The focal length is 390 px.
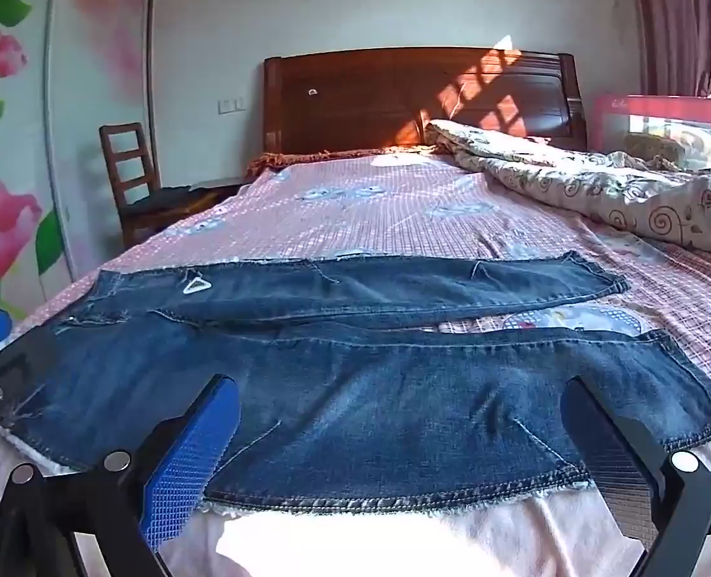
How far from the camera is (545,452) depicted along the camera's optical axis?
0.712 feet

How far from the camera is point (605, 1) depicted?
1.595 m

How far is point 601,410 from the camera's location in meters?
0.077

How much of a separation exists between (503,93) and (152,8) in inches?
87.29

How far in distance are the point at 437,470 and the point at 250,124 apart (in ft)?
7.219

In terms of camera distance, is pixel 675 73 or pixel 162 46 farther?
pixel 162 46

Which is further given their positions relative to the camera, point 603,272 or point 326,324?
point 603,272

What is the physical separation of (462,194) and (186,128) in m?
1.820

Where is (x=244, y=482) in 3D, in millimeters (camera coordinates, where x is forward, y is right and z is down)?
(226, -75, 125)

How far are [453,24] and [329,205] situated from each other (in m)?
1.577

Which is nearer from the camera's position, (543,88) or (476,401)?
(476,401)

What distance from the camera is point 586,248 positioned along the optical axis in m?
0.564

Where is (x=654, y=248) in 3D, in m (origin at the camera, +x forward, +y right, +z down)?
(0.511, 0.491, -0.063)

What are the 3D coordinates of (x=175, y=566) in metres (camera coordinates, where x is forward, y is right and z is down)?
(0.176, -0.115, 0.168)

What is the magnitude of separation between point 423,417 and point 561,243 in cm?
48.5

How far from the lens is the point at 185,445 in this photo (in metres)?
0.080

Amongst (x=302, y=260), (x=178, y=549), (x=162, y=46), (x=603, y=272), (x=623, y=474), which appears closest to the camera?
(x=623, y=474)

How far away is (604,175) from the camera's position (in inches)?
28.52

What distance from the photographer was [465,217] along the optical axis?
2.671ft

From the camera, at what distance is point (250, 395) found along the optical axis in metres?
0.310

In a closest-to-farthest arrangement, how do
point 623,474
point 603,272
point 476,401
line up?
1. point 623,474
2. point 476,401
3. point 603,272

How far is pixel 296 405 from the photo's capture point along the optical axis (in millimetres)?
294

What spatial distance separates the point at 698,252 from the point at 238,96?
222.4 centimetres
